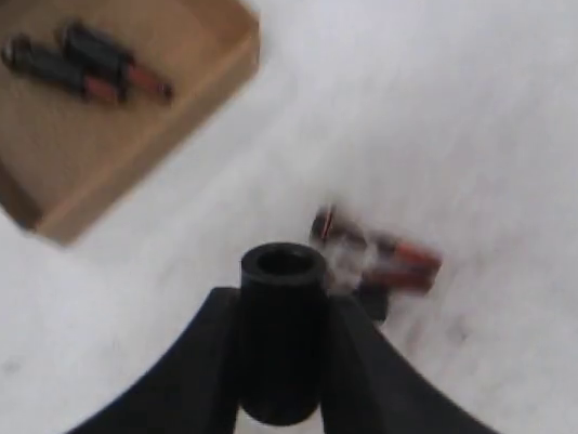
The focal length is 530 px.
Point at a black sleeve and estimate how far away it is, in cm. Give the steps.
Pixel: (281, 305)
Edges: (277, 426), (286, 243)
Apparent size = √((286 − 277)² + (426 − 243)²) = 183 px
Physical size ≈ 3.7 cm
Distance from the camera = focal length × physical size ÷ apparent size = 530 × 3.7 ÷ 183 = 10.7 cm
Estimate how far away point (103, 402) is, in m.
0.295
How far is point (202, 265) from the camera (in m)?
0.318
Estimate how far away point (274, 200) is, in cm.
32.9
